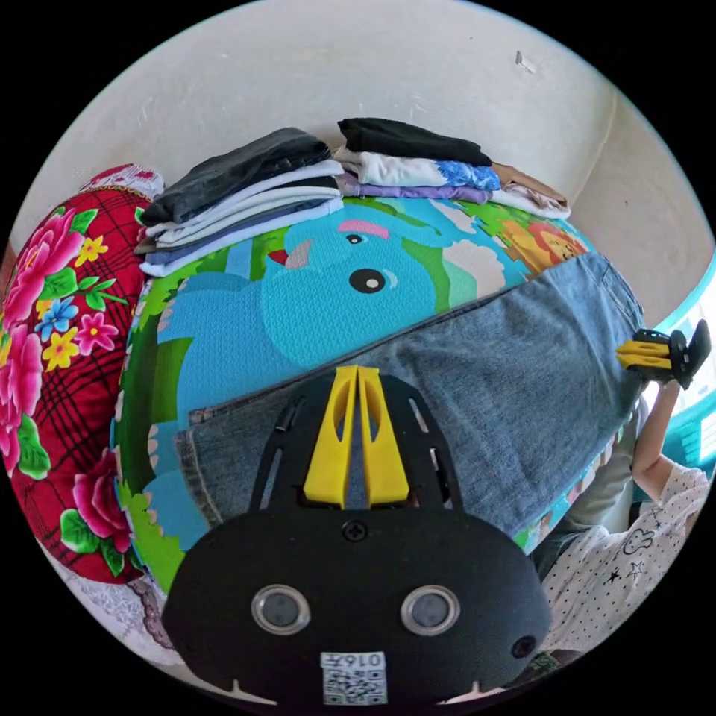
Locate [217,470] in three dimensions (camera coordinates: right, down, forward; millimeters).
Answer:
(-146, 110, 169)

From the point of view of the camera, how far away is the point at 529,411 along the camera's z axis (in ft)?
0.717

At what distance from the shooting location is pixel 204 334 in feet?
0.861

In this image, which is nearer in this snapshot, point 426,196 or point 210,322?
point 210,322

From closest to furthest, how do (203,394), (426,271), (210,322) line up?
(203,394) < (210,322) < (426,271)

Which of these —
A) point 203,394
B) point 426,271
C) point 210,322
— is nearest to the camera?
point 203,394

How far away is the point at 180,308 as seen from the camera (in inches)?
11.06

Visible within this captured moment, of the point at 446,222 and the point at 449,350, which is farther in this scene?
the point at 446,222

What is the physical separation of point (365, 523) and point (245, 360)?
0.257 m

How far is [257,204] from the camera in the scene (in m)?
0.303

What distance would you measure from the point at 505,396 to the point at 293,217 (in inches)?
19.65

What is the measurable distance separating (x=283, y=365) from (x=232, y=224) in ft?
1.088

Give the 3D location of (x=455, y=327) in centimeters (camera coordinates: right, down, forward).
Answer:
(12.6, -4.9, 25.9)

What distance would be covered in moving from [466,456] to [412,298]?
0.749 feet

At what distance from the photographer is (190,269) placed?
32.4 centimetres

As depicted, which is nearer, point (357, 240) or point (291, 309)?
point (291, 309)

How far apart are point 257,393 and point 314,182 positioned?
399 millimetres

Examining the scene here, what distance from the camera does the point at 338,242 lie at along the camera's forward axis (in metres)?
0.355

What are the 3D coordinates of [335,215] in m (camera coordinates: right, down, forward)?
(-0.054, -0.329, 0.399)

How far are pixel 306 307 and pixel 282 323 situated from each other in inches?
1.65

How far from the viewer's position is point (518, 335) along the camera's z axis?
0.864ft

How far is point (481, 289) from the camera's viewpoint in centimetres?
32.3

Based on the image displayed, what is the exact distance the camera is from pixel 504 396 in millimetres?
226
